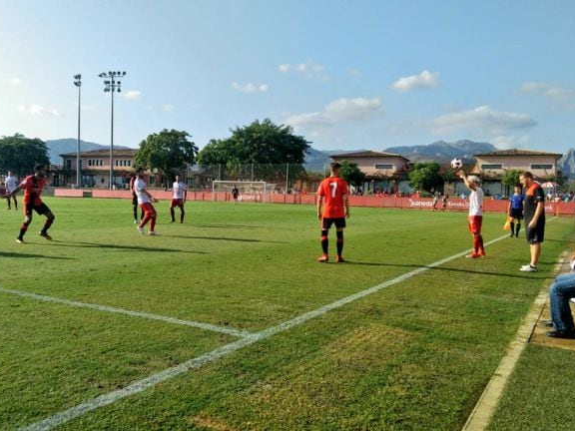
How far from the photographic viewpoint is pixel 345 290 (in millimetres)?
7151

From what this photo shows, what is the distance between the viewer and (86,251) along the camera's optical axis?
10.4 metres

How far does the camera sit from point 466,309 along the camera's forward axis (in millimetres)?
6324

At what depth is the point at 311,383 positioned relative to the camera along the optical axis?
3.73m

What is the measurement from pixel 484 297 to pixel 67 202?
37416 mm

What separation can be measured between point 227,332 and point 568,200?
52061mm

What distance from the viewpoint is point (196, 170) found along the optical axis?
189ft

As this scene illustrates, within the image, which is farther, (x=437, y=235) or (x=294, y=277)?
(x=437, y=235)

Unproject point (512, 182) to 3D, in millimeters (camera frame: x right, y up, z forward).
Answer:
(28187, 4194, 64806)

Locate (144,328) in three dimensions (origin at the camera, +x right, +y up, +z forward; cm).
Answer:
(-142, -112, 490)

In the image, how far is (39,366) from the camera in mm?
3768

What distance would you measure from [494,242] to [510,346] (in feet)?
36.9

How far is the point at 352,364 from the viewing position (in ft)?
13.6

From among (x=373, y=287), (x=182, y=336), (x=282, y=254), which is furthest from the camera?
(x=282, y=254)

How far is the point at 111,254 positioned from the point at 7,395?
23.1 feet

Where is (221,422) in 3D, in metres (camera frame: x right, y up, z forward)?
(-0.41, -1.27, 3.06)

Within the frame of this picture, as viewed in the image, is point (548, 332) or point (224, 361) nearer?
point (224, 361)

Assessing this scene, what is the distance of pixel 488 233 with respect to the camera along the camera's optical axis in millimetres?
18831

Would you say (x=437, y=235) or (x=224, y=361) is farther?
(x=437, y=235)

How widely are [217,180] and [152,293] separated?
147 ft

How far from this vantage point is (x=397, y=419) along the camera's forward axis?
3.20 metres

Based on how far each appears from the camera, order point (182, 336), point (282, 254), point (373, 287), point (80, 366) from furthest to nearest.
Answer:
point (282, 254), point (373, 287), point (182, 336), point (80, 366)

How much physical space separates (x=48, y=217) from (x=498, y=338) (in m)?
10.8
